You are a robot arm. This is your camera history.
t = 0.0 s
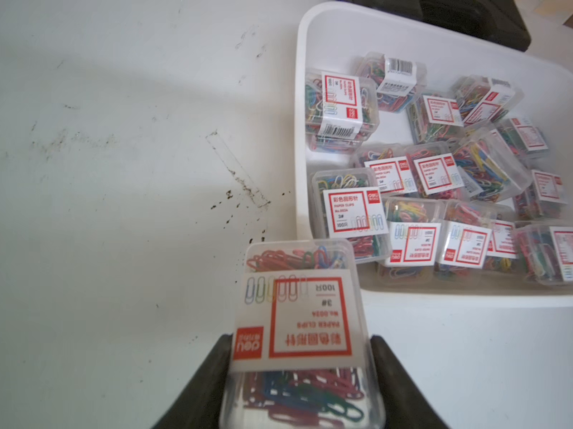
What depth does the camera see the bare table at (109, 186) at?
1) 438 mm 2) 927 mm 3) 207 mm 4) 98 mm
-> 3) 207 mm
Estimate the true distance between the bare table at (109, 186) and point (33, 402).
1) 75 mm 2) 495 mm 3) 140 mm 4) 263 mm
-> 3) 140 mm
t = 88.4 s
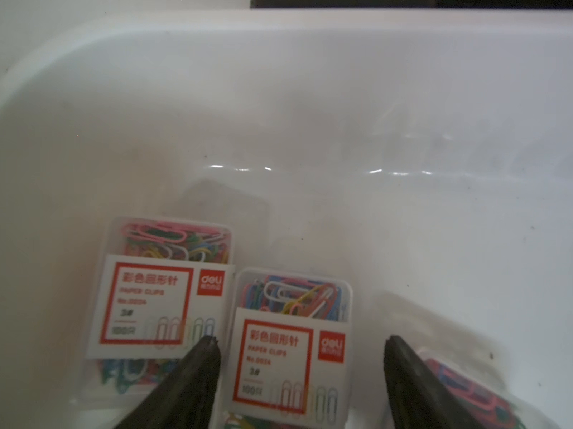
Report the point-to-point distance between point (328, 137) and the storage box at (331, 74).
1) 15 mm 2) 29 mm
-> 2) 29 mm
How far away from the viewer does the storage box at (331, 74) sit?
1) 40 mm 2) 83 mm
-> 2) 83 mm
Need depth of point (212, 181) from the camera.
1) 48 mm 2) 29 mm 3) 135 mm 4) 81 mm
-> 3) 135 mm
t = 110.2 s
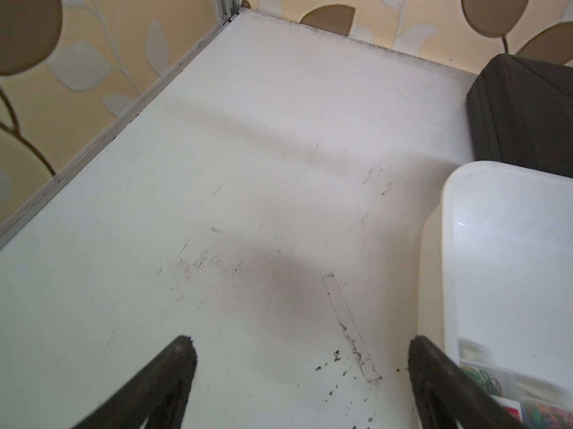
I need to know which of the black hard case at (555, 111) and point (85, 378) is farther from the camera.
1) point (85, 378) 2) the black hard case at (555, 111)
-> 2) the black hard case at (555, 111)
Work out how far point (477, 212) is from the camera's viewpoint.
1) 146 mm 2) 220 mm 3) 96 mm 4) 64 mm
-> 2) 220 mm
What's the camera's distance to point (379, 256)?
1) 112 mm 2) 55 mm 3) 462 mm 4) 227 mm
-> 4) 227 mm
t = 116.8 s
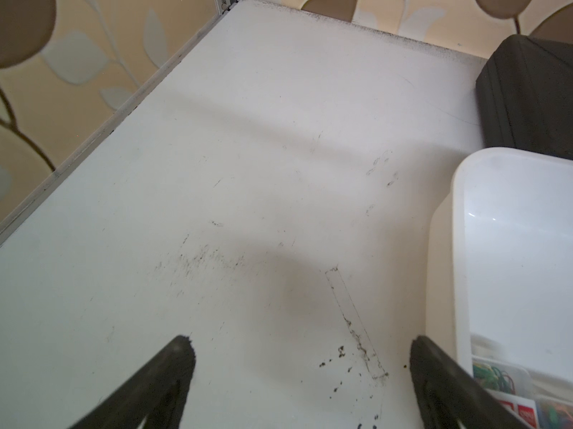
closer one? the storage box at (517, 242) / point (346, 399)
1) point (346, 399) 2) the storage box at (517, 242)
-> 1) point (346, 399)
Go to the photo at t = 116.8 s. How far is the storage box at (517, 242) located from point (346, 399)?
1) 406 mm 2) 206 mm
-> 2) 206 mm
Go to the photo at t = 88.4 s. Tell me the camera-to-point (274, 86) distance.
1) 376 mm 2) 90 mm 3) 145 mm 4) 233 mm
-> 2) 90 mm
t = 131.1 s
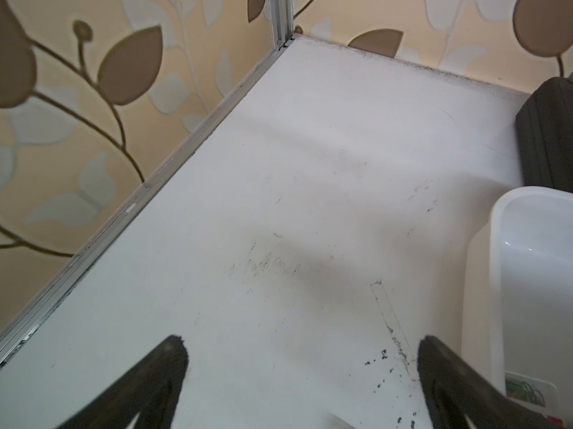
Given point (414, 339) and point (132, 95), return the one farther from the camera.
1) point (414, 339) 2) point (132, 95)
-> 2) point (132, 95)
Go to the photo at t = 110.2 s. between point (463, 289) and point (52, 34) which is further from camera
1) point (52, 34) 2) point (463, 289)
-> 1) point (52, 34)
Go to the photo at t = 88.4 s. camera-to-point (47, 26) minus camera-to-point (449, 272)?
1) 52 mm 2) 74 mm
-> 2) 74 mm
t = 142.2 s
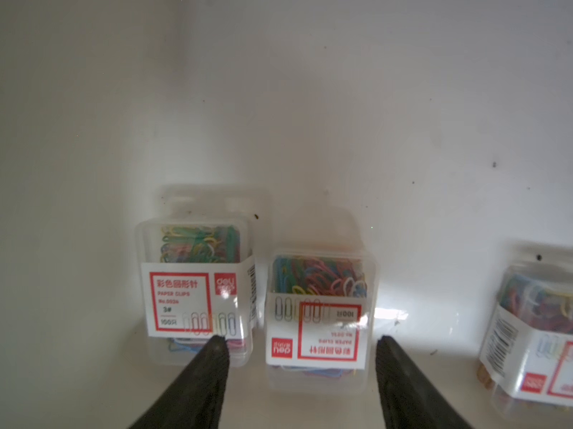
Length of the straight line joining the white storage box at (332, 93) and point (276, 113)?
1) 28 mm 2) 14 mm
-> 1) 28 mm
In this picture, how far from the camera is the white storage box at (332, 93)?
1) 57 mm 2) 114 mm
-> 2) 114 mm
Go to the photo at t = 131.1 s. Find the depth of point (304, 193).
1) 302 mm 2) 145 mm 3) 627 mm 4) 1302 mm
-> 1) 302 mm
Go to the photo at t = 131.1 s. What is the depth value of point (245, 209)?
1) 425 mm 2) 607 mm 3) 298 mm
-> 3) 298 mm
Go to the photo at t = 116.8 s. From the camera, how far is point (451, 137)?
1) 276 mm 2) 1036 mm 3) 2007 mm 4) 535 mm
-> 1) 276 mm
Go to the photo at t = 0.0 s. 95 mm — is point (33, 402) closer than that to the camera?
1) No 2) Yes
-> 1) No
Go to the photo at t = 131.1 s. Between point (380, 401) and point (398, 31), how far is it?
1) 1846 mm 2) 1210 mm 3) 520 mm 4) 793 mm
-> 3) 520 mm
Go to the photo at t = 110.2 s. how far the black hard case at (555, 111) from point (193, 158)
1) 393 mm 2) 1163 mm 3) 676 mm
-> 1) 393 mm
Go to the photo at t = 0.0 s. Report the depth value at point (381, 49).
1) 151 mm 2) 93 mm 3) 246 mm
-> 3) 246 mm
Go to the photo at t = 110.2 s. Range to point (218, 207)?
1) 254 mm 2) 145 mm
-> 1) 254 mm
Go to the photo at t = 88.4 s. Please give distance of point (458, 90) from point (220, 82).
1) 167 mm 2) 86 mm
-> 2) 86 mm
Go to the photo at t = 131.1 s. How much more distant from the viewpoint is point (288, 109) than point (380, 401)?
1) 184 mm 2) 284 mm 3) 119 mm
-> 1) 184 mm
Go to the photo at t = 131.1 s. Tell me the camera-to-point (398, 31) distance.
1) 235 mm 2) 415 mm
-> 2) 415 mm
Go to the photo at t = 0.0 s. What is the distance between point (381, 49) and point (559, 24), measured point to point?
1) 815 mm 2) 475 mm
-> 2) 475 mm
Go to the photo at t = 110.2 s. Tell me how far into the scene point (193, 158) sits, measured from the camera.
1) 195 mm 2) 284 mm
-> 2) 284 mm
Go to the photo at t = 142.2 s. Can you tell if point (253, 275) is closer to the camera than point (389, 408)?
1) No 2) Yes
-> 1) No
